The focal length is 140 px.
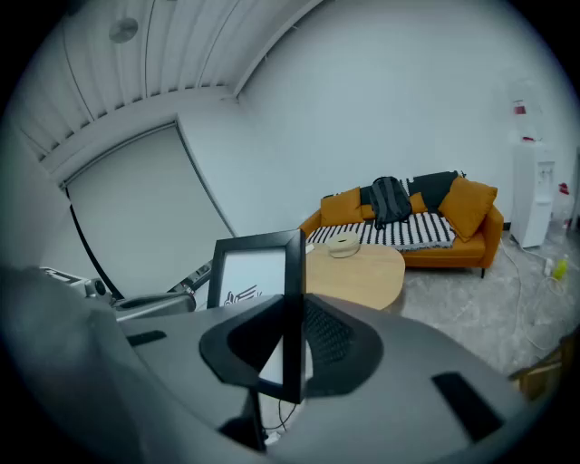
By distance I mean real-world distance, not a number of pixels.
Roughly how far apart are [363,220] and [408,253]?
59.9 centimetres

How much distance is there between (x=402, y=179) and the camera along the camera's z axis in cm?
108.4

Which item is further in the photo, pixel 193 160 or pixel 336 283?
pixel 193 160

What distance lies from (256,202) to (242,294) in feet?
6.41

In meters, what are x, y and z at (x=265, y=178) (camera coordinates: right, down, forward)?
(-0.443, -0.791, 2.055)

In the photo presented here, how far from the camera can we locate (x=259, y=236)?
139 mm

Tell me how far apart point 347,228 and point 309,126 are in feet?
4.24

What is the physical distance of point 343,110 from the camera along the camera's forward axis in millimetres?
1095

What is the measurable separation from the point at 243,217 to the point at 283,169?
0.97 metres

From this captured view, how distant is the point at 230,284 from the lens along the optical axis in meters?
0.14

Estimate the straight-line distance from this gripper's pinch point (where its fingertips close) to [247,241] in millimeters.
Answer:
68

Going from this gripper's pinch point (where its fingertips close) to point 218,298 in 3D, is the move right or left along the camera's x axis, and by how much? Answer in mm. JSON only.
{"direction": "left", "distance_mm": 78}

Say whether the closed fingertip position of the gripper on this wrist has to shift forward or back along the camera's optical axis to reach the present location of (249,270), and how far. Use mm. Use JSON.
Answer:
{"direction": "forward", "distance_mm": 29}

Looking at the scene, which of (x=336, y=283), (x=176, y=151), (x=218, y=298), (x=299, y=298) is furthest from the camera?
(x=176, y=151)

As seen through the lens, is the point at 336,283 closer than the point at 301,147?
Yes

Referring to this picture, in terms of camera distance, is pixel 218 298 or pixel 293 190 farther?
pixel 293 190

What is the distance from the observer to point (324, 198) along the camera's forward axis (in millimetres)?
1738

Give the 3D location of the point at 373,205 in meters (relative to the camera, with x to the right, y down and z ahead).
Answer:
(0.793, -0.234, 1.220)

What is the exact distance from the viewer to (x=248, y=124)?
1.89 m

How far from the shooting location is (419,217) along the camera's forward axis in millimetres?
910

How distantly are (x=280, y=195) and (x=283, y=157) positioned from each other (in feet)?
1.99

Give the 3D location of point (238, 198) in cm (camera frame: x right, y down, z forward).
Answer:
(-76.1, -42.2, 181.0)

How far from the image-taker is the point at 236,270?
14.1cm

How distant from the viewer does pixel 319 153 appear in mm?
1540

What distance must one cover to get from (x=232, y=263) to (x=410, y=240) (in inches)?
43.91

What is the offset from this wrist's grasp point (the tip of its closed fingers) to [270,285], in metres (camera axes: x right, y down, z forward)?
(-0.015, 0.001, 0.019)

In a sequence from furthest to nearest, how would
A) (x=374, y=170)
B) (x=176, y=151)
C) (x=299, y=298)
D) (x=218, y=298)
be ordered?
1. (x=176, y=151)
2. (x=374, y=170)
3. (x=218, y=298)
4. (x=299, y=298)
